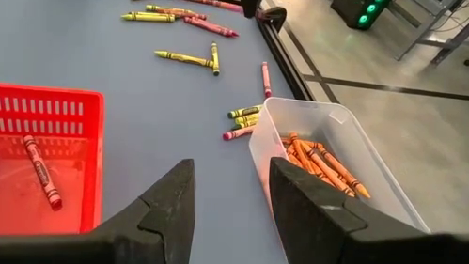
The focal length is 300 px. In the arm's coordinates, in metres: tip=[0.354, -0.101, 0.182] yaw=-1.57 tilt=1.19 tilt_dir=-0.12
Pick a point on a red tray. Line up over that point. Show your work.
Red tray: pixel (6, 160)
Where the gripper would land: below the image
Gap right in the image ≈ -0.148 m
Gap up in the image ≈ 0.110 m
Image right, in the arm's axes = (cos(yaw), sin(yaw)) = (cos(-1.57), sin(-1.57)) = (0.001, -1.000)
Image up, in the arm's axes = (-sin(yaw), cos(yaw)) = (1.000, 0.001)
Move = gap right × image right + gap up × image up = -0.148 × (0.001, -1.000) + 0.110 × (1.000, 0.001) = (0.110, 0.148) m
Goal = tip + move = (0.354, -0.101) + (0.110, 0.148) = (0.464, 0.047) m
Distance to move = √(0.110² + 0.148²) = 0.184 m
Lined up before moving (within 0.02 m)? 0.184 ≥ 0.02, so no
